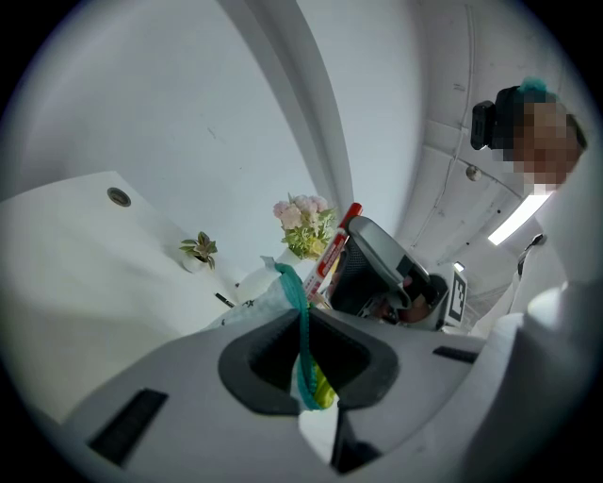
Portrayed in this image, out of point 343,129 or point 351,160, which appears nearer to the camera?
point 343,129

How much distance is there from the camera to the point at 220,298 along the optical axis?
0.957ft

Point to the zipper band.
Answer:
(301,330)

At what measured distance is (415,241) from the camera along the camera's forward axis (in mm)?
2886

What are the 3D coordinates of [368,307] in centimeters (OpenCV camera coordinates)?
(7.4, 7.4, 14.2)

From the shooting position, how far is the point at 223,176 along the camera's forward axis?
47.4 centimetres

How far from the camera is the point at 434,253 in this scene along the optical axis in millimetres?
2704

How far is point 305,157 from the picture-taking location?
25.24 inches

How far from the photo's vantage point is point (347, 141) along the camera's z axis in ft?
1.799

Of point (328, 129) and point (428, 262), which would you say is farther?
point (428, 262)

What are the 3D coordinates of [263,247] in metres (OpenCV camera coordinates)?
(-0.233, 0.038, 0.820)

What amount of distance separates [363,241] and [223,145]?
55.5 centimetres

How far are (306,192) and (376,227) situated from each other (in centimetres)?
71.2

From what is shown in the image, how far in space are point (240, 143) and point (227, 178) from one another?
0.142 m

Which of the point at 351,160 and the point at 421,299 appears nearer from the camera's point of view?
the point at 421,299

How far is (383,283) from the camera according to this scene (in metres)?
0.127

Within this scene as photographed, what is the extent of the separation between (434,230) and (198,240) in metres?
3.622

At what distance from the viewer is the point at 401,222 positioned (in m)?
2.737
